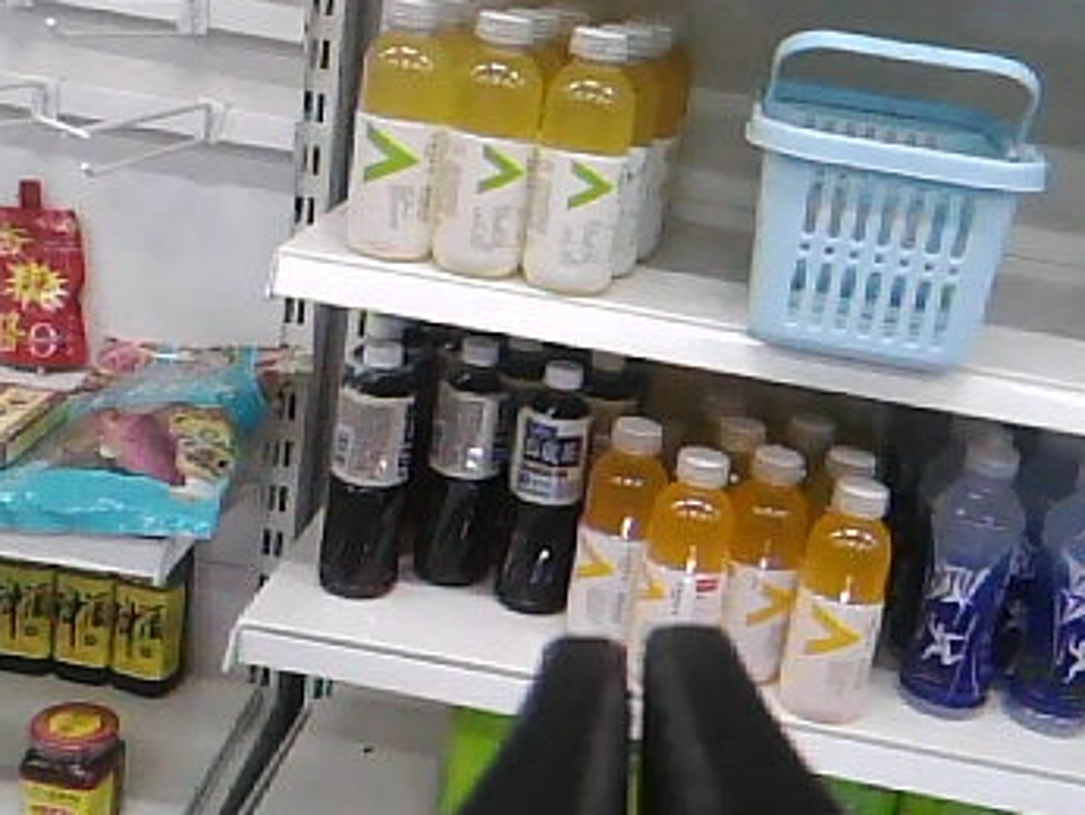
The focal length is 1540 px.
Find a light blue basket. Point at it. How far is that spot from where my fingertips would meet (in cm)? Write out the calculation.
Where the fingertips would meet: pixel (631, 739), depth ~ 12.0 cm
Light blue basket: pixel (892, 192), depth ~ 89.1 cm
Forward = object depth - fingertip depth = 89.1 - 12.0 = 77.1 cm
Right of the fingertips ~ 15.2 cm
Down from the fingertips ~ -12.3 cm
Distance = sqrt(forward**2 + right**2 + down**2) = sqrt(77.1**2 + 15.2**2 + (-12.3)**2) = 79.5 cm
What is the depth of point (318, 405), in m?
1.223
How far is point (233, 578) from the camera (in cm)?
135.3
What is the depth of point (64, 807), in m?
1.256
